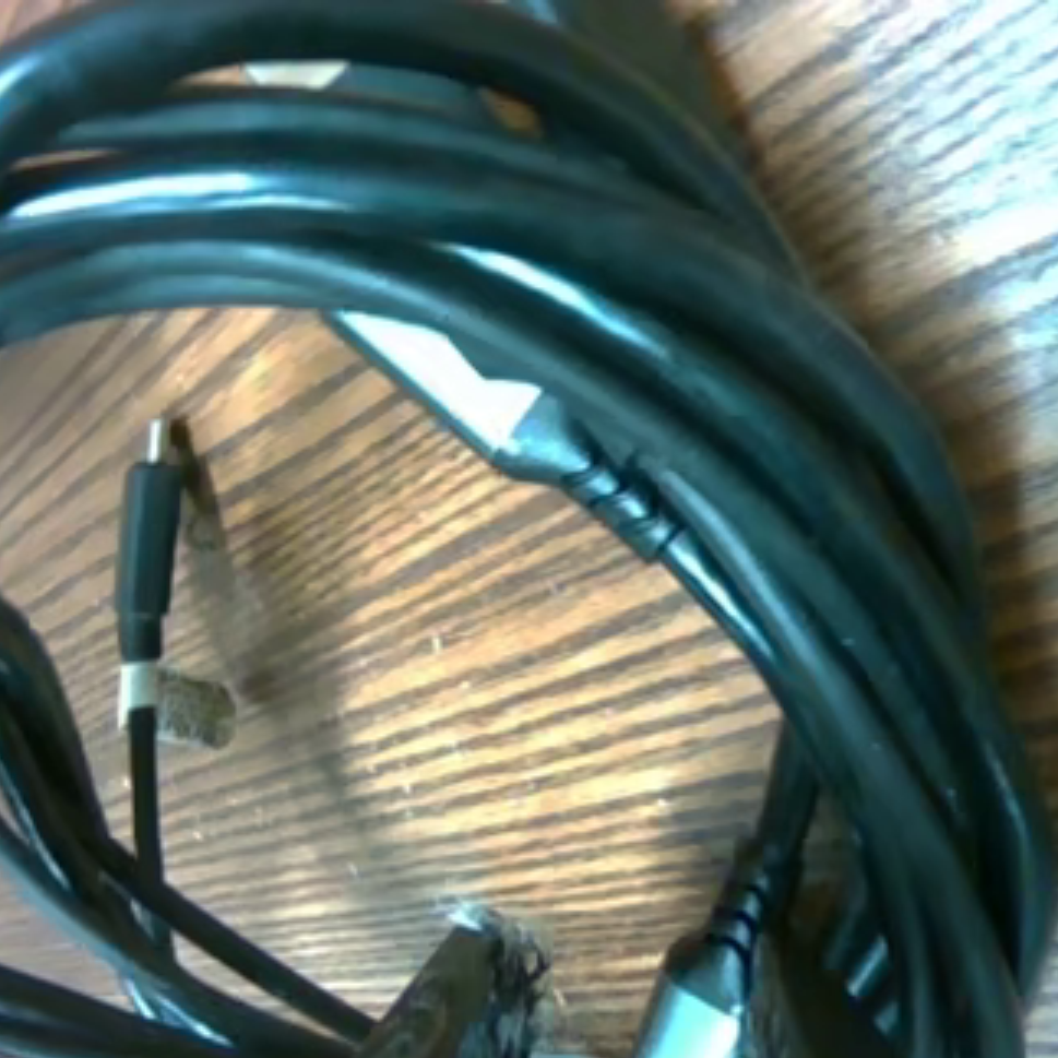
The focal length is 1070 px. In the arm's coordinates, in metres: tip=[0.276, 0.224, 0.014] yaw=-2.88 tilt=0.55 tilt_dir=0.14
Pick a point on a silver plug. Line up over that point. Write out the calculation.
Silver plug: at (676, 1003)
Where the gripper would land: (688, 928)
Gap right in the image: about 0.000 m
Gap up in the image: about -0.007 m
Image right, in the arm's axes = (cos(yaw), sin(yaw)) = (cos(-2.88), sin(-2.88)) = (-0.966, -0.259)
Image up, in the arm's axes = (-sin(yaw), cos(yaw)) = (0.259, -0.966)
Move = gap right * image right + gap up * image up = 0.000 * (-0.966, -0.259) + (-0.007) * (0.259, -0.966) = (-0.002, 0.007) m
Goal = tip + move = (0.276, 0.224) + (-0.002, 0.007) = (0.274, 0.231) m
Distance to move = sqrt((-0.002)^2 + 0.007^2) = 0.007 m
Lined up already (within 0.02 m)? 0.007 < 0.02, so yes
